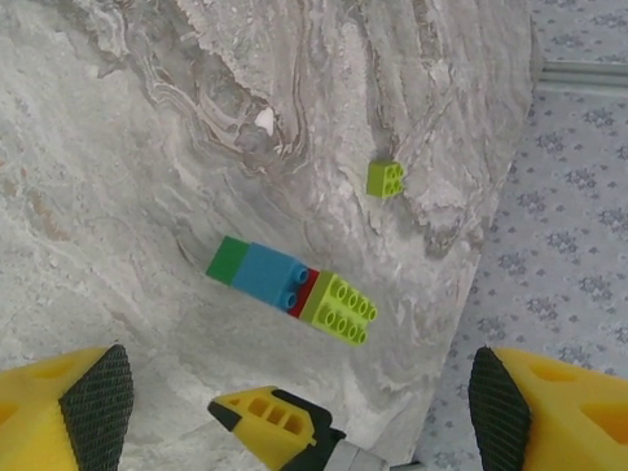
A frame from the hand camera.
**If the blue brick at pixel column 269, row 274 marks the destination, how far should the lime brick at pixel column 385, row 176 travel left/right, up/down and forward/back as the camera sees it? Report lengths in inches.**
4.1 inches to the left; 2.5 inches down; 7.0 inches back.

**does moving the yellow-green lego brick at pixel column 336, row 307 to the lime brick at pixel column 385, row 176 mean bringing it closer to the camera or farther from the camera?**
Farther.

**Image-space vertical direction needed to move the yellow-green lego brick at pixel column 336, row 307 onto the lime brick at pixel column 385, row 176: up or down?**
Up.

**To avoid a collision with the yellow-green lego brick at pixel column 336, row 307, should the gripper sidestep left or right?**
Left.

